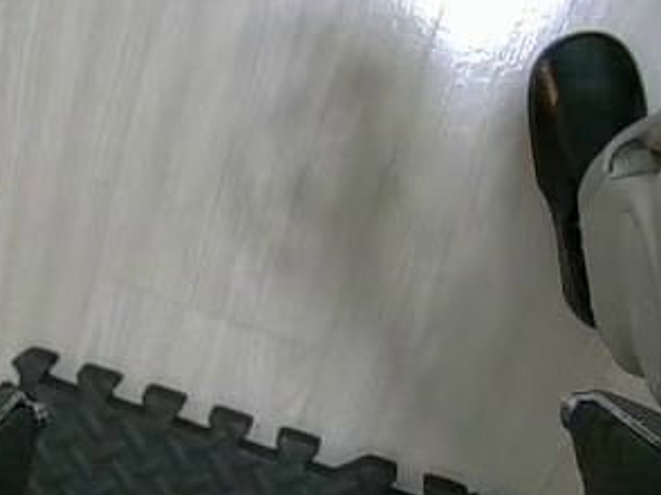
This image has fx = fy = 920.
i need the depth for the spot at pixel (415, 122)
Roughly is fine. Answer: 63 centimeters
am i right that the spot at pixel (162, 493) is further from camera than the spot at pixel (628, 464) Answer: Yes
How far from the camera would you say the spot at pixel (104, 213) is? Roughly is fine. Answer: 67 centimeters
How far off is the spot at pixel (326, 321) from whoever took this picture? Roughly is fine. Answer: 67 centimeters
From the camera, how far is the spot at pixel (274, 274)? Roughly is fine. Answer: 67 centimeters
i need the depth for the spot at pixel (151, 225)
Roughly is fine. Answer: 67 centimeters
